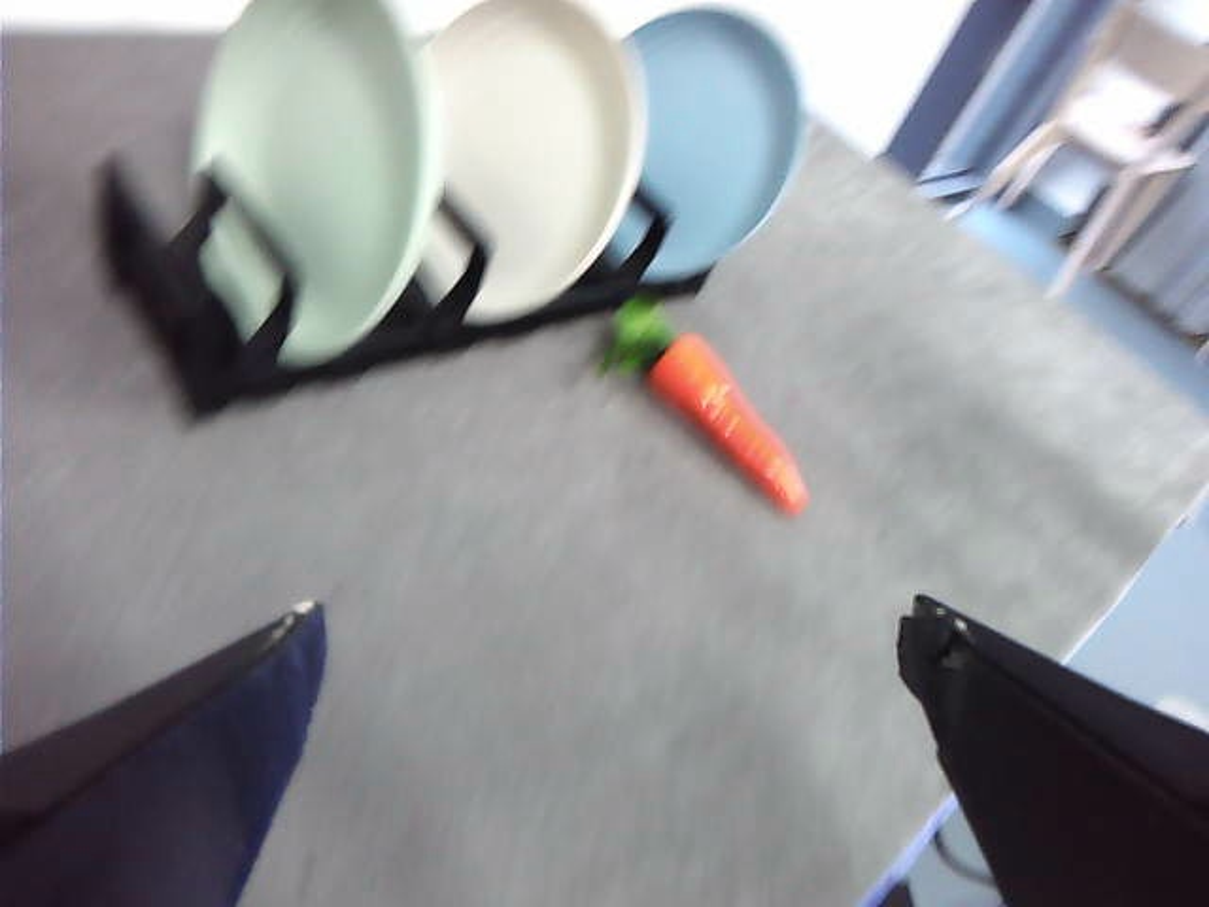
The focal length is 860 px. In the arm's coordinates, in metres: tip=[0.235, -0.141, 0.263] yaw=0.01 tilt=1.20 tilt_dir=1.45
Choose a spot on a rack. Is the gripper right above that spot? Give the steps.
Rack: at (210, 341)
Where the gripper would land: below the image
Gap right in the image ~ -0.155 m
Gap up in the image ~ 0.296 m
Image right, in the arm's axes = (cos(yaw), sin(yaw)) = (cos(0.01), sin(0.01)) = (1.000, 0.010)
Image up, in the arm's axes = (-sin(yaw), cos(yaw)) = (-0.010, 1.000)
Move = gap right * image right + gap up * image up = -0.155 * (1.000, 0.010) + 0.296 * (-0.010, 1.000) = (-0.158, 0.294) m
Goal = tip + move = (0.235, -0.141) + (-0.158, 0.294) = (0.077, 0.153) m
Length of the move = sqrt((-0.158)**2 + 0.294**2) = 0.334 m
Lined up (within 0.02 m)? 0.334 >= 0.02, so no
